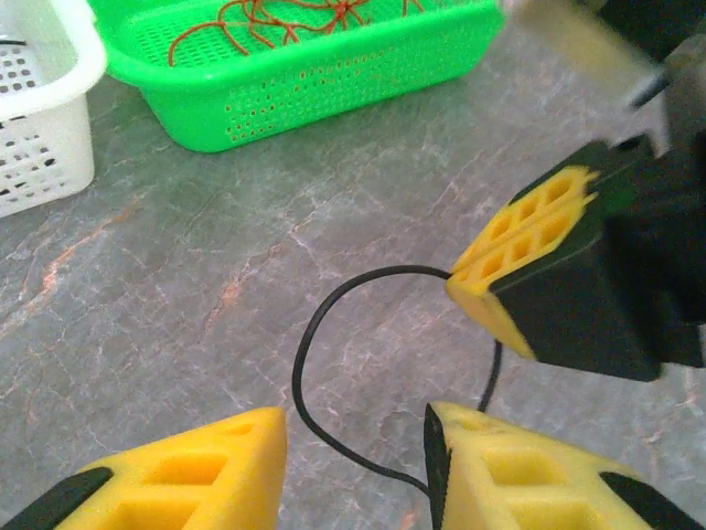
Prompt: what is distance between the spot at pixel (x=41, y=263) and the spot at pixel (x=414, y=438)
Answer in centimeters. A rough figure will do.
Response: 26 cm

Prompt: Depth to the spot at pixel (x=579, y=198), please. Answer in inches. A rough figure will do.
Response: 5 in

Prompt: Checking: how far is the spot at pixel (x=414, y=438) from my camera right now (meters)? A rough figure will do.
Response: 0.25 m

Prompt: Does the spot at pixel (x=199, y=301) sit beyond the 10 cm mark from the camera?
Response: yes

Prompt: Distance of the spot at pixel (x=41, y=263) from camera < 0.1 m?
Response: no

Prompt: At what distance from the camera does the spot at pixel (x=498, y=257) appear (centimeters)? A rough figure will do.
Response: 15 cm

